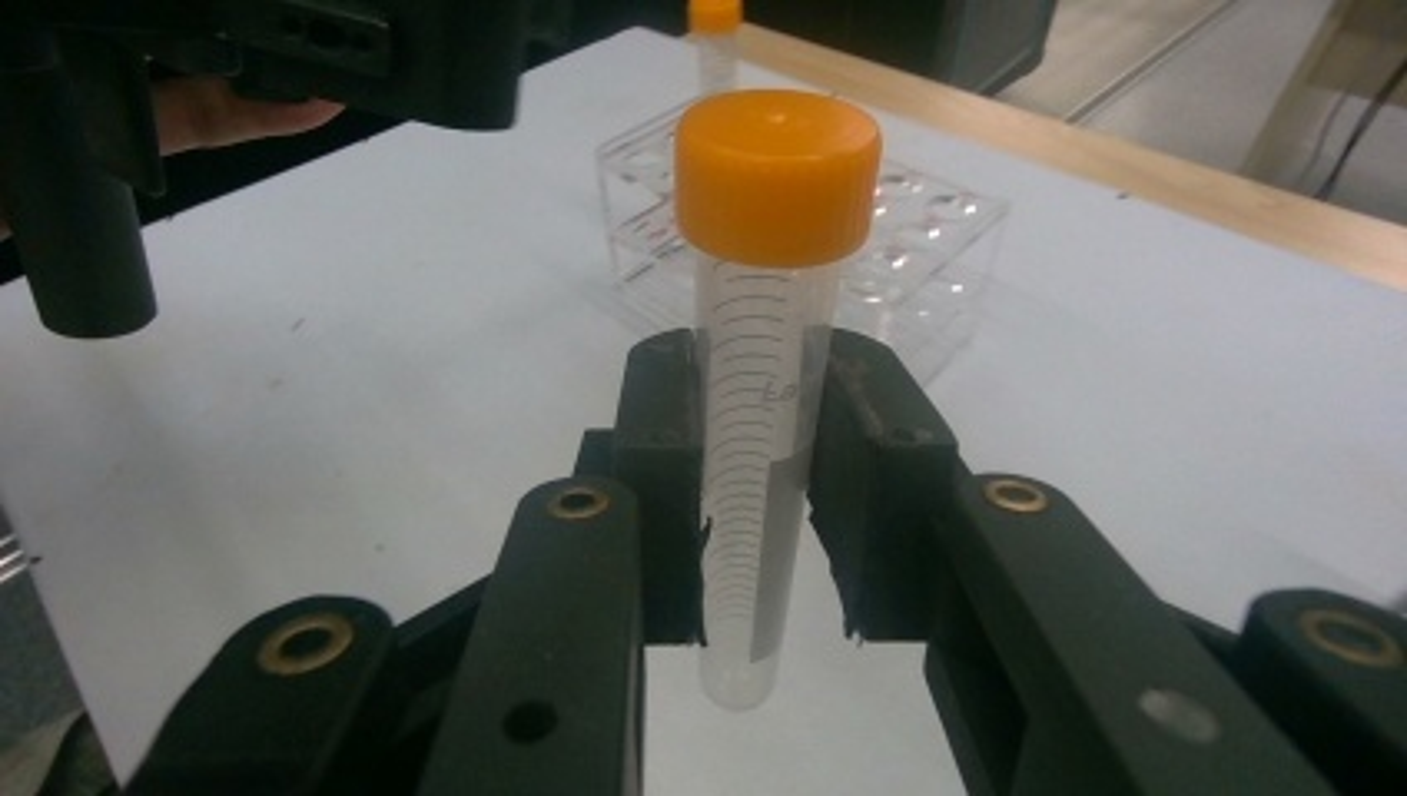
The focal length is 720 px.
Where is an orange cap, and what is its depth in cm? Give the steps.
Position in the image: (774, 147)
Edges: (678, 179), (874, 179)
Size in pixels = 874 - 678 = 196 px
Physical size: about 1.7 cm
Depth = focal length * physical size / size in pixels = 720 * 1.7 / 196 = 6.2 cm
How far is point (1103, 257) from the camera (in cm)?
36.3
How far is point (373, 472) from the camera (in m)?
0.29
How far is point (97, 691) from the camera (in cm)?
23.0
